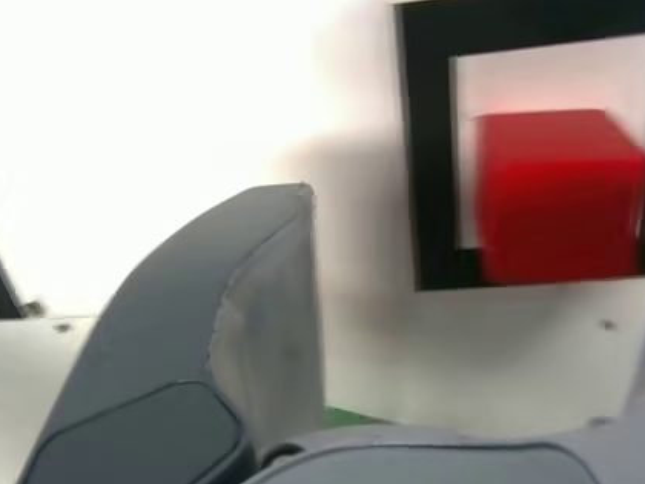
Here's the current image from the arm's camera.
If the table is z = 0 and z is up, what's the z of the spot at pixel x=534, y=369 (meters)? Approx. 0.000 m.
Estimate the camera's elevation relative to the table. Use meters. Approx. 0.195 m.
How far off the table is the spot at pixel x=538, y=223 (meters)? Approx. 0.045 m.
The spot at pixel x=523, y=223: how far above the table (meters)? Approx. 0.045 m.
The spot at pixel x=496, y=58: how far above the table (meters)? Approx. 0.000 m.
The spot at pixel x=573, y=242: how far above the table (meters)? Approx. 0.046 m.
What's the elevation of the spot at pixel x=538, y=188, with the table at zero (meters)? Approx. 0.045 m.
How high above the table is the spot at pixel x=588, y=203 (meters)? Approx. 0.046 m.
